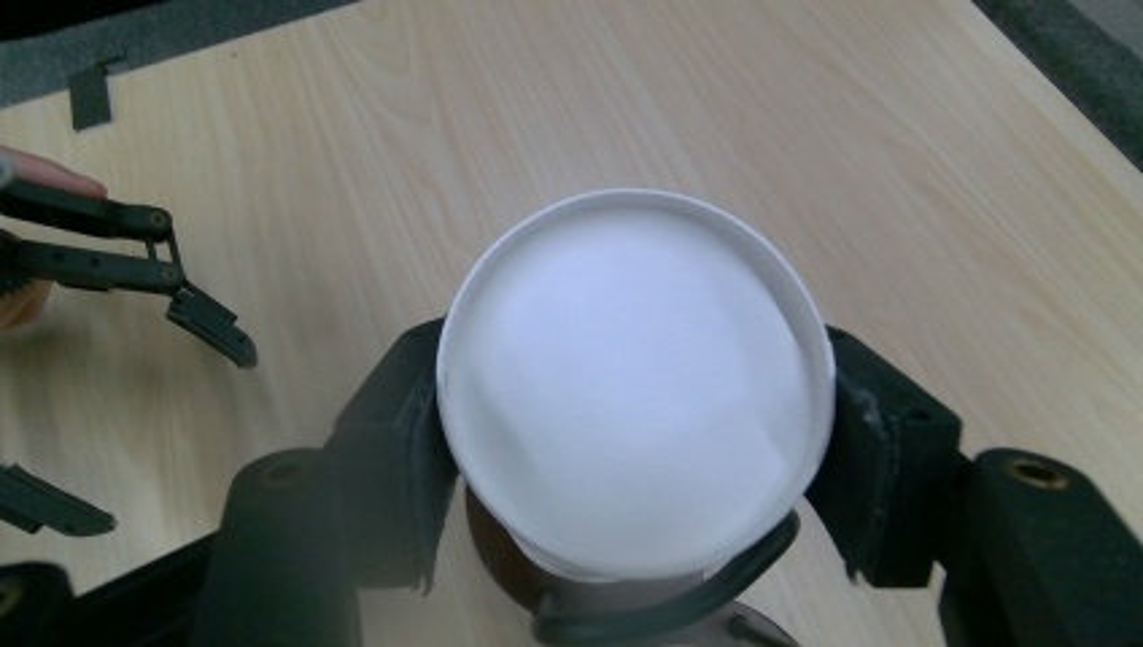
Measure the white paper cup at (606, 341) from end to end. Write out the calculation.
Physical size: about 5.3 cm
Endpoints: (526, 220), (743, 545)
Size in pixels = sqrt((743 - 526)^2 + (545 - 220)^2) = 391 px
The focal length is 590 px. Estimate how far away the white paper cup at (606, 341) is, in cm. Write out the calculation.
Depth = focal length * physical size / size in pixels = 590 * 5.3 / 391 = 8.0 cm
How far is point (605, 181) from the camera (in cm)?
31.8
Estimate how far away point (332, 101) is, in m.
0.343
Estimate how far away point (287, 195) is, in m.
0.319
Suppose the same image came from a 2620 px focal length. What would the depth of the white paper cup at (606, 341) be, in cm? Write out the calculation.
Depth = focal length * physical size / size in pixels = 2620 * 5.3 / 391 = 35.5 cm
